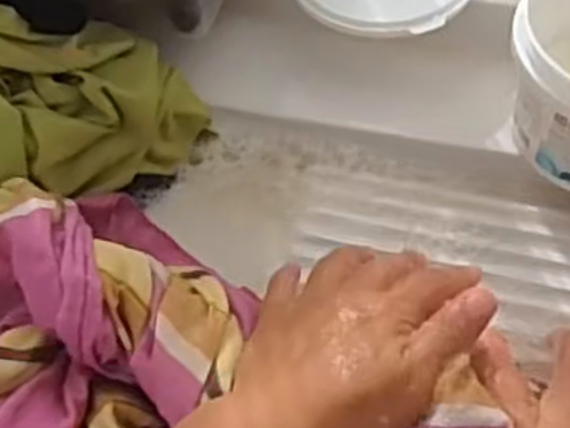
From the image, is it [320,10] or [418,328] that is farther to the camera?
[320,10]

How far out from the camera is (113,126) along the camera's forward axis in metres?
0.58

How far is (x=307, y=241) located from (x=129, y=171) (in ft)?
0.39

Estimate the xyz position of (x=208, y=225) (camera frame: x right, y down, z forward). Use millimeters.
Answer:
(-48, 7, 615)

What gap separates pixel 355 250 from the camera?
0.53 meters

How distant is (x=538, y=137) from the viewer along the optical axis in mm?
576

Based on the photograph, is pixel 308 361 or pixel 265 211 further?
pixel 265 211

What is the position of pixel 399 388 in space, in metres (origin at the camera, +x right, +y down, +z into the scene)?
(0.050, 0.076, 0.427)

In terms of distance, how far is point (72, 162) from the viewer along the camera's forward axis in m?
0.59

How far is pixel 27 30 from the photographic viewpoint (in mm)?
560

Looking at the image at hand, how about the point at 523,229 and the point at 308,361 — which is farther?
the point at 523,229

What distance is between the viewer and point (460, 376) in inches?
17.32

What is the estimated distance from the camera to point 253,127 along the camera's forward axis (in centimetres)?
65.0

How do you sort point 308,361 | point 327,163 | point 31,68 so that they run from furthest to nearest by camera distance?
point 327,163 → point 31,68 → point 308,361

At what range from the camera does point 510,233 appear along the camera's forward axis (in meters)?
0.60

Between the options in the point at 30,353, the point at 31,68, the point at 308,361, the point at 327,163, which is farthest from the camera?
the point at 327,163

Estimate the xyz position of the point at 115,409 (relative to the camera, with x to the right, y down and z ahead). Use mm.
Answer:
(-84, 97, 492)

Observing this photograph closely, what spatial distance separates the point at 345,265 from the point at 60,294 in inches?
5.72

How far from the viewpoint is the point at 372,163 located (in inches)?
24.72

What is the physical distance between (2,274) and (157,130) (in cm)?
14.9

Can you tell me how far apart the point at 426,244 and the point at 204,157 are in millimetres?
156

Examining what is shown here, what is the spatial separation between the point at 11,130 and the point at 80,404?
0.569ft
